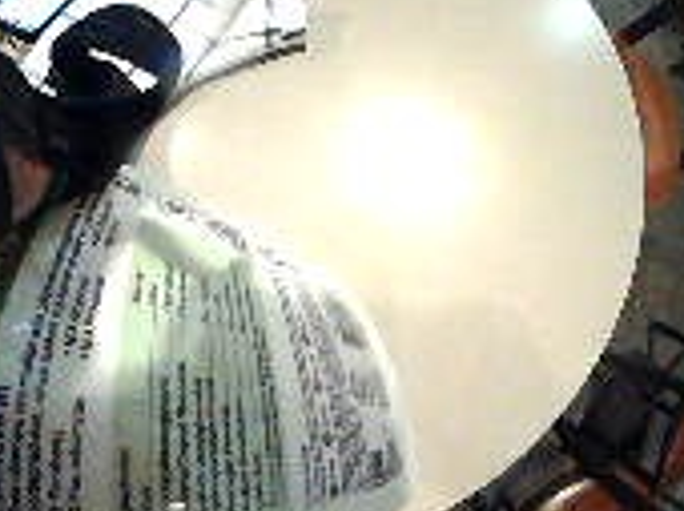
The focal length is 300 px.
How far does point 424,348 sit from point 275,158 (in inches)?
5.55

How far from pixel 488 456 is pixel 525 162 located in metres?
0.199

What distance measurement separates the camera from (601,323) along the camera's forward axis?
16.8 cm

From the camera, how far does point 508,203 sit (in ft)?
0.558

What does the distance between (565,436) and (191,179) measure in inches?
39.26

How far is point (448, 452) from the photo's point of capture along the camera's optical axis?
0.172 metres

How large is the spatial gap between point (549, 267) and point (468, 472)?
0.153 meters

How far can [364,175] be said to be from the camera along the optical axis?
0.172 metres

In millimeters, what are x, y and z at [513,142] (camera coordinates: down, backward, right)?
(-73, -170, 105)

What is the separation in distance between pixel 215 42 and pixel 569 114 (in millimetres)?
230

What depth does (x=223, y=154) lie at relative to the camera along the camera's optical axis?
0.172m

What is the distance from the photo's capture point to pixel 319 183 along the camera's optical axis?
17.2 cm

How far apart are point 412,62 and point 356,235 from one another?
115 mm

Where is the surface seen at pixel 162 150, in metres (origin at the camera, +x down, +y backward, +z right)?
(-0.069, -0.171, -0.111)

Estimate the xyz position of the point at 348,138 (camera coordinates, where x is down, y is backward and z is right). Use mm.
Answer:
(-67, -172, 4)

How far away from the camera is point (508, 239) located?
170 mm

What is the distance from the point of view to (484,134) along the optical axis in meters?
0.170

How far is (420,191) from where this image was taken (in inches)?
6.75
